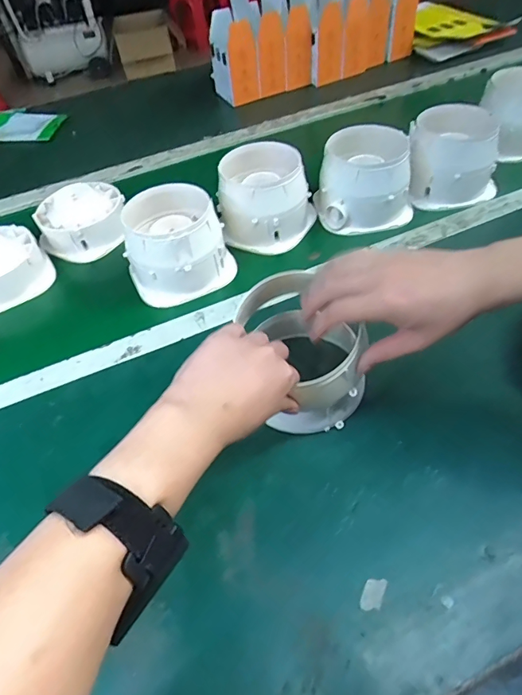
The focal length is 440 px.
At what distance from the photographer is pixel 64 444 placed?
452 millimetres

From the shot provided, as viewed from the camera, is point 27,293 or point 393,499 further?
point 27,293

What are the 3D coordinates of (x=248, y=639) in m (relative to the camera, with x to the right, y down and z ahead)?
(-0.009, 0.217, 0.328)

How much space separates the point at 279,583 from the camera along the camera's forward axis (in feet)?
1.138

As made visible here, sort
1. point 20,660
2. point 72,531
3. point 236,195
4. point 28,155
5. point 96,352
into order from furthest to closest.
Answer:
point 28,155
point 236,195
point 96,352
point 72,531
point 20,660

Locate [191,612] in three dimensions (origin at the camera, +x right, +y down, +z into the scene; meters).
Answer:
(-0.054, 0.205, 0.342)

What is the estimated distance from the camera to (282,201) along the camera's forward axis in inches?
22.99

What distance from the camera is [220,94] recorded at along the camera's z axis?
0.971m

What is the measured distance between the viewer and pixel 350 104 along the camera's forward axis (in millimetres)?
878

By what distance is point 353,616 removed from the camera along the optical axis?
329mm

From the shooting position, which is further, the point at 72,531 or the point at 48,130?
the point at 48,130

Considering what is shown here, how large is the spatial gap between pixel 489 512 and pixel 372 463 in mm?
102

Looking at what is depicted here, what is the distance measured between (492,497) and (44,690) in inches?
13.97

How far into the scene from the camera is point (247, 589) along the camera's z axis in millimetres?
346

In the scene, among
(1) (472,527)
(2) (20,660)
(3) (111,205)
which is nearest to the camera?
(2) (20,660)

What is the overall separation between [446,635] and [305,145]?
3.203 ft

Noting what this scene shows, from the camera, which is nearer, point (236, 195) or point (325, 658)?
point (325, 658)

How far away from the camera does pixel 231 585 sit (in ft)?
1.148

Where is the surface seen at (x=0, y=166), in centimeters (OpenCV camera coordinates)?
(-53.5, -37.2, 90.7)

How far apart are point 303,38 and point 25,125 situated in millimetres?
624

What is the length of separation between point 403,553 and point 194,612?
0.564 ft

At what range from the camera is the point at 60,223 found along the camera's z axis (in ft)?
2.126

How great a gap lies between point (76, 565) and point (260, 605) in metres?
0.195
